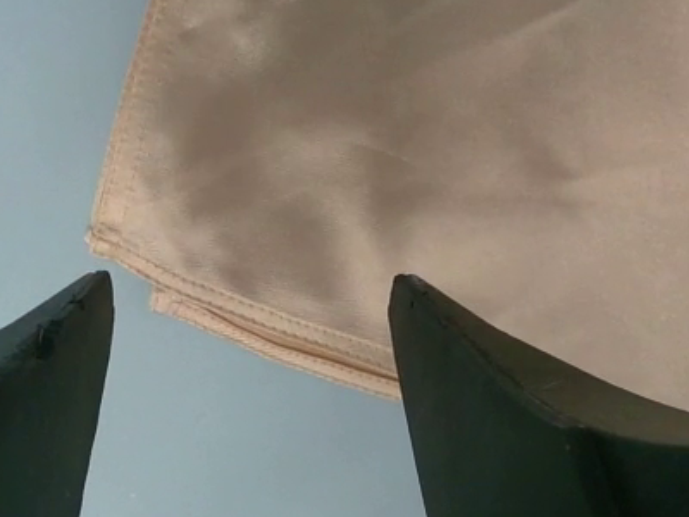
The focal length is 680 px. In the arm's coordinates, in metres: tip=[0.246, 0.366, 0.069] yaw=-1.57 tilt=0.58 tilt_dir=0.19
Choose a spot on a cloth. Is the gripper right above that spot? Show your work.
Cloth: pixel (467, 43)
Where the gripper would land: (271, 201)
Error right in the picture: about 0.051 m
Error up in the picture: about 0.045 m
Picture right, in the arm's axes = (cos(yaw), sin(yaw)) = (cos(-1.57), sin(-1.57)) = (0.001, -1.000)
Picture up, in the arm's axes = (-sin(yaw), cos(yaw)) = (1.000, 0.001)
Move = error right * picture right + error up * picture up = 0.051 * (0.001, -1.000) + 0.045 * (1.000, 0.001) = (0.045, -0.051) m
Goal = tip + move = (0.246, 0.366) + (0.045, -0.051) = (0.291, 0.315) m
Length of the move = sqrt(0.045^2 + (-0.051)^2) = 0.068 m
Lined up (within 0.02 m)? 0.068 >= 0.02, so no
